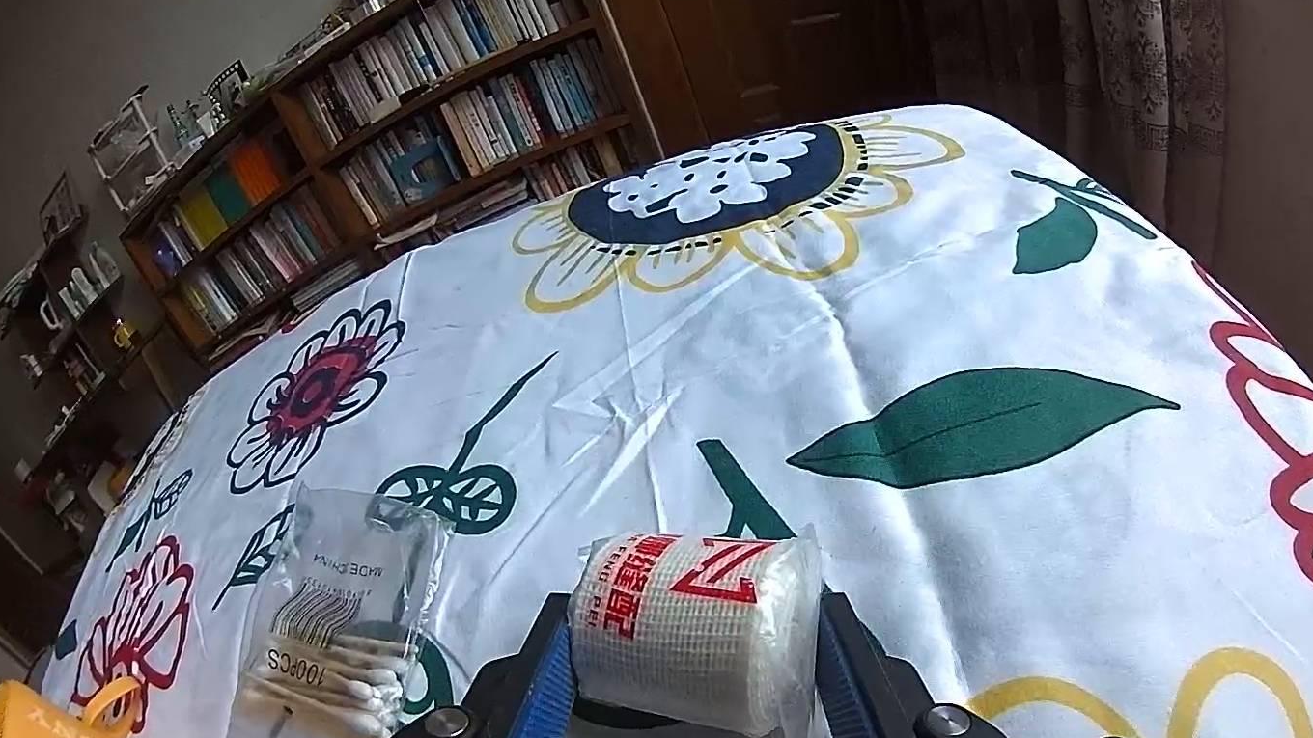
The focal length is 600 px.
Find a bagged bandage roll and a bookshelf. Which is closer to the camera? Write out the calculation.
Bagged bandage roll: at (695, 628), depth ≈ 9.9 cm
Bookshelf: at (486, 93), depth ≈ 117.0 cm
Depths: 9.9 < 117.0
Closer: bagged bandage roll
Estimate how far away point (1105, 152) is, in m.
0.87
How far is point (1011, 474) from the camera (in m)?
0.14
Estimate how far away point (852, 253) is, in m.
0.22
